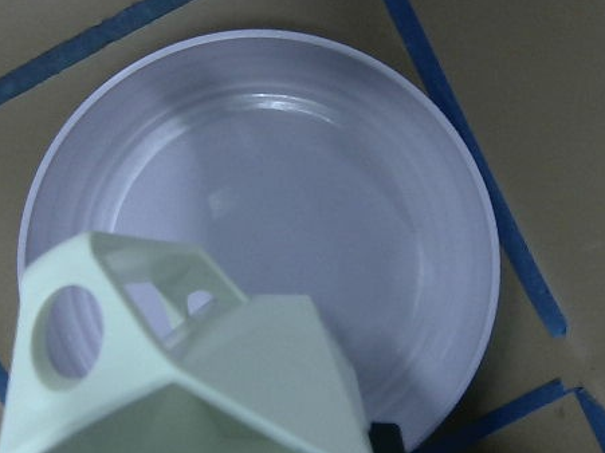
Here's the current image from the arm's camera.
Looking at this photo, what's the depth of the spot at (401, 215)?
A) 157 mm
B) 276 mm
B
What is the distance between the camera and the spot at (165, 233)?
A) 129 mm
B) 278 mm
B
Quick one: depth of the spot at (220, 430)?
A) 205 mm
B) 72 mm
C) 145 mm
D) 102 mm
A
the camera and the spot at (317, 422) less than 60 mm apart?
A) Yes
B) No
B
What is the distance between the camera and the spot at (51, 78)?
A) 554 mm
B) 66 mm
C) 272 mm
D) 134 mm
C
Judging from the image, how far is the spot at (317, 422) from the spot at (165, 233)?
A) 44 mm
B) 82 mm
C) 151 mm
C
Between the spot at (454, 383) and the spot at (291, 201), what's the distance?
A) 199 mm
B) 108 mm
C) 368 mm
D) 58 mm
B
